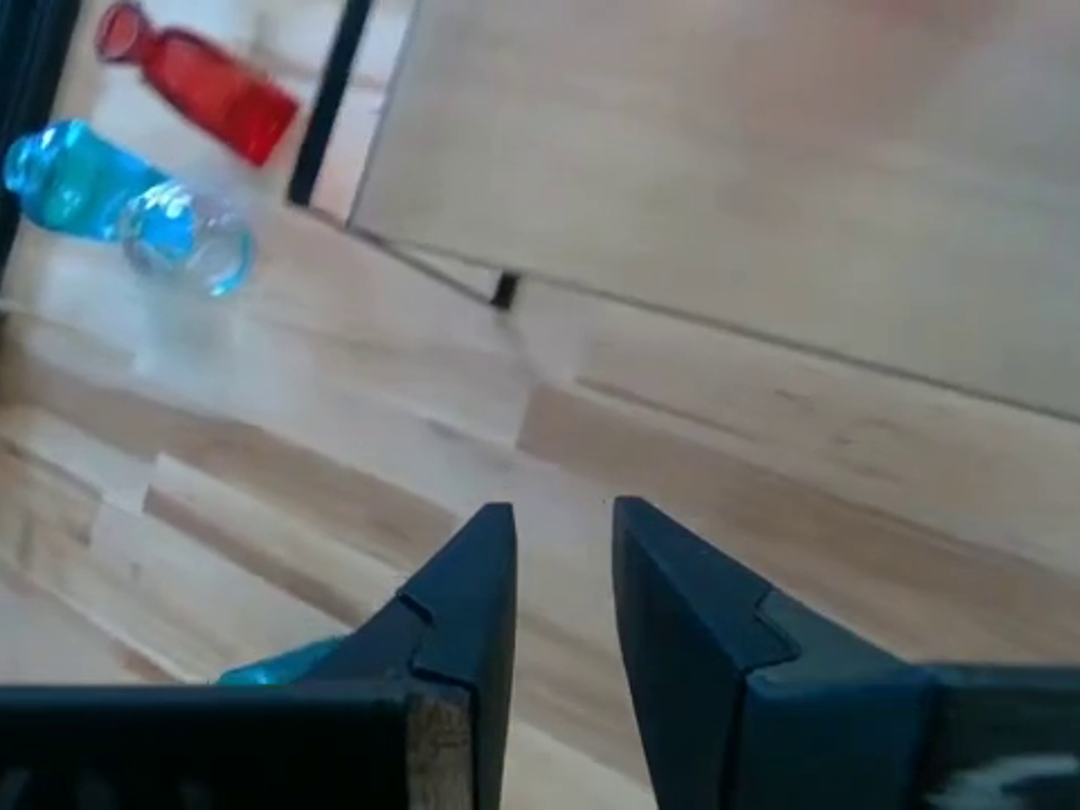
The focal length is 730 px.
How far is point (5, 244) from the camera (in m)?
0.587
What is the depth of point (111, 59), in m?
0.400
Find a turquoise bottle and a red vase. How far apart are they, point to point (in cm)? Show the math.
Turquoise bottle: at (77, 178), depth ~ 44.5 cm
Red vase: at (217, 88), depth ~ 43.8 cm
Offset in the image plane ~ 10.3 cm
Depth offset = 44.5 - 43.8 = 0.7 cm
Distance = sqrt(offset in the image plane**2 + depth offset**2) = sqrt(10.3**2 + 0.7**2) = 10.3 cm
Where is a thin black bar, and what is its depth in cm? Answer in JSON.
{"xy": [21, 66], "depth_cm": 59.0}
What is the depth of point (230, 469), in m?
0.476
